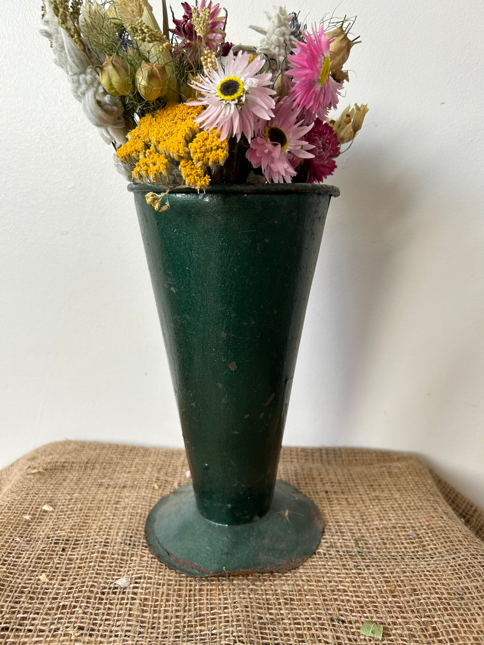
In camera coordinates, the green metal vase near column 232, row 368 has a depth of 41.4 cm.
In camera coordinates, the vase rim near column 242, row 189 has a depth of 36.6 cm.
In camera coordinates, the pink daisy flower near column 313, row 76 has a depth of 34.7 cm.
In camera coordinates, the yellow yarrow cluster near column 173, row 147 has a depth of 34.3 cm.
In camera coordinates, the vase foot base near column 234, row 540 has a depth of 46.0 cm.
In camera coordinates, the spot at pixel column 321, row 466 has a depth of 58.5 cm.
